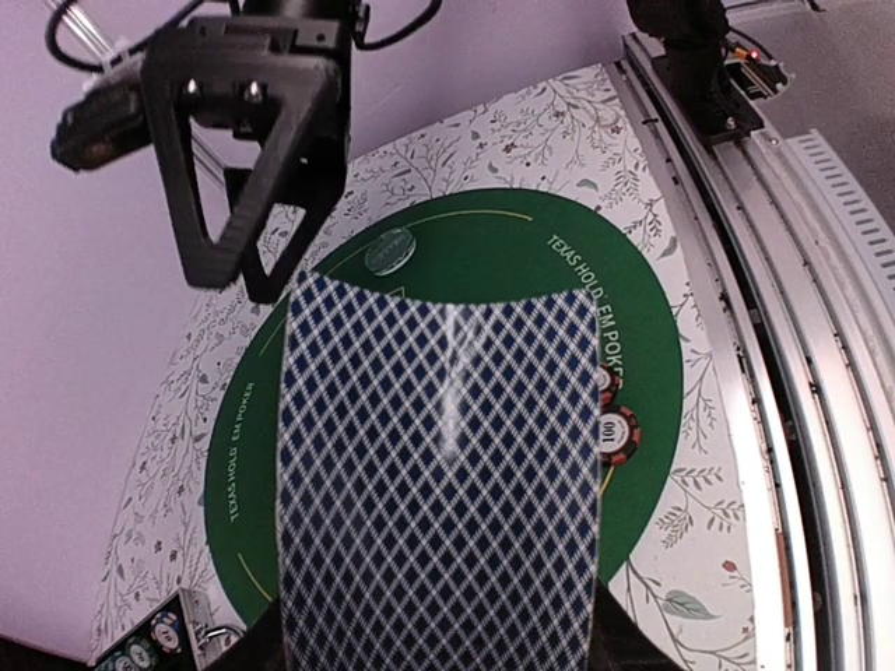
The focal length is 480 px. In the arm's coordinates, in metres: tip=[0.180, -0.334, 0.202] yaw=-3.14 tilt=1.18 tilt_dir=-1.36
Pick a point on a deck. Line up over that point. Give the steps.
Deck: pixel (441, 475)
Where the gripper would land: (445, 570)
Gap right in the picture ≈ 0.016 m
Gap up in the picture ≈ 0.008 m
Picture right, in the arm's axes = (cos(yaw), sin(yaw)) = (cos(-3.14), sin(-3.14)) = (-1.000, -0.002)
Picture up, in the arm's axes = (-sin(yaw), cos(yaw)) = (0.002, -1.000)
Move = gap right * picture right + gap up * picture up = 0.016 * (-1.000, -0.002) + 0.008 * (0.002, -1.000) = (-0.016, -0.008) m
Target = tip + move = (0.180, -0.334) + (-0.016, -0.008) = (0.164, -0.342) m
Length of the move = sqrt((-0.016)^2 + (-0.008)^2) = 0.018 m
Lined up to begin with (within 0.02 m)? 0.018 < 0.02, so yes
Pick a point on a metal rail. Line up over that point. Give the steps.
Metal rail: pixel (783, 350)
Where the gripper would land: (445, 570)
Gap right in the picture ≈ 0.149 m
Gap up in the picture ≈ 0.133 m
Picture right, in the arm's axes = (cos(yaw), sin(yaw)) = (cos(-3.14), sin(-3.14)) = (-1.000, -0.002)
Picture up, in the arm's axes = (-sin(yaw), cos(yaw)) = (0.002, -1.000)
Move = gap right * picture right + gap up * picture up = 0.149 * (-1.000, -0.002) + 0.133 * (0.002, -1.000) = (-0.149, -0.133) m
Target = tip + move = (0.180, -0.334) + (-0.149, -0.133) = (0.031, -0.467) m
Length of the move = sqrt((-0.149)^2 + (-0.133)^2) = 0.200 m
Lined up to begin with (within 0.02 m)? 0.200 >= 0.02, so no
